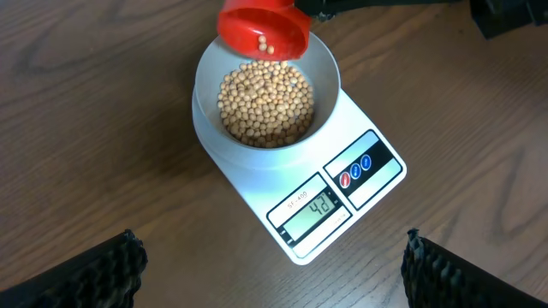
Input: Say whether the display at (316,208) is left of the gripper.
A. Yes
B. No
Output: B
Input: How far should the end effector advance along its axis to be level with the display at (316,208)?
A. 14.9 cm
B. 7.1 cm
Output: A
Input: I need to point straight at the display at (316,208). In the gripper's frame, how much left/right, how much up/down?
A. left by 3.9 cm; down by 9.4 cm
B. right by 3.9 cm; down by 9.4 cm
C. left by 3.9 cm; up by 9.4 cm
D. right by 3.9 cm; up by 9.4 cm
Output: B
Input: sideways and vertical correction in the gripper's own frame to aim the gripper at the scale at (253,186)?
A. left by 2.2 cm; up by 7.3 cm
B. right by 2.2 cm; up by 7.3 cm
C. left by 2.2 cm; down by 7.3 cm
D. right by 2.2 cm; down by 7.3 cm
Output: C
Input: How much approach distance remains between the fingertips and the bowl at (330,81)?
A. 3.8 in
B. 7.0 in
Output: B
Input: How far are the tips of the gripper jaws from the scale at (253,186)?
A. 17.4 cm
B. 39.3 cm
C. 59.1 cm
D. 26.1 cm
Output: A
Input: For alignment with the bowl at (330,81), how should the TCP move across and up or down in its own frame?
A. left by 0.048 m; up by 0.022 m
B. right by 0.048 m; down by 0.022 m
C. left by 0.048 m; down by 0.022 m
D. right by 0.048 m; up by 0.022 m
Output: D
